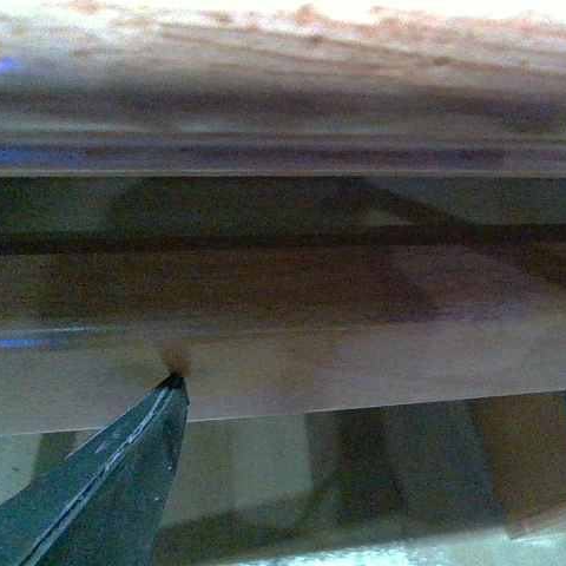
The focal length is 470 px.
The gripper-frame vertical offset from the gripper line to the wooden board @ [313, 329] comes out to 15 mm up.
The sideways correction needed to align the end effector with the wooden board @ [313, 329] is 12 mm left.
